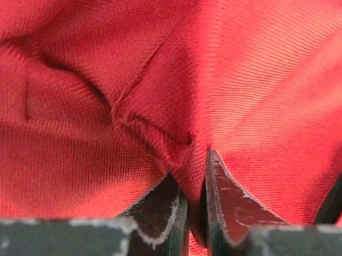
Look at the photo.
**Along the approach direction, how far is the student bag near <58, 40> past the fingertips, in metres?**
0.028 m

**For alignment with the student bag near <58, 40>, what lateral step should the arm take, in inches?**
left: 2.2 in

